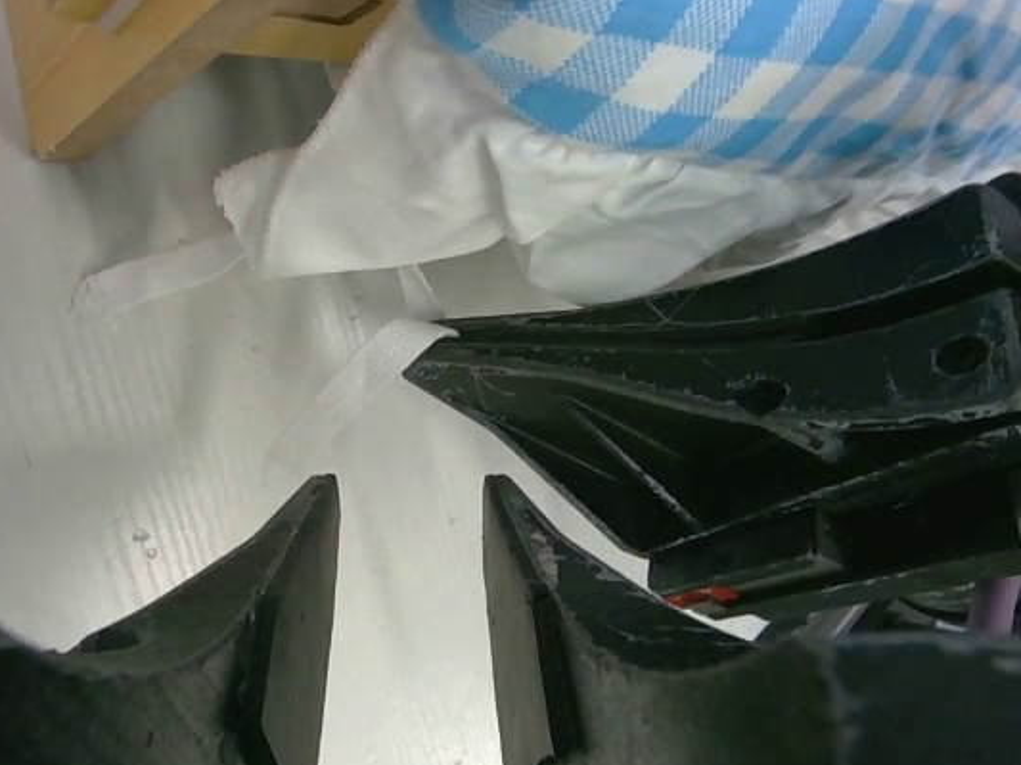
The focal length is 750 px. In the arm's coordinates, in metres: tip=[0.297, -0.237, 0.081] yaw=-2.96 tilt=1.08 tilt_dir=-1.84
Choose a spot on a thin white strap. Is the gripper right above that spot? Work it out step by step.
Thin white strap: at (136, 280)
Where the gripper would land: (241, 471)
Gap right in the image ≈ -0.031 m
Gap up in the image ≈ 0.049 m
Image right, in the arm's axes = (cos(yaw), sin(yaw)) = (cos(-2.96), sin(-2.96)) = (-0.984, -0.181)
Image up, in the arm's axes = (-sin(yaw), cos(yaw)) = (0.181, -0.984)
Move = gap right × image right + gap up × image up = -0.031 × (-0.984, -0.181) + 0.049 × (0.181, -0.984) = (0.039, -0.043) m
Goal = tip + move = (0.297, -0.237) + (0.039, -0.043) = (0.336, -0.280) m
Length of the move = √(0.039² + (-0.043)²) = 0.058 m
Lined up (within 0.02 m)? 0.058 ≥ 0.02, so no
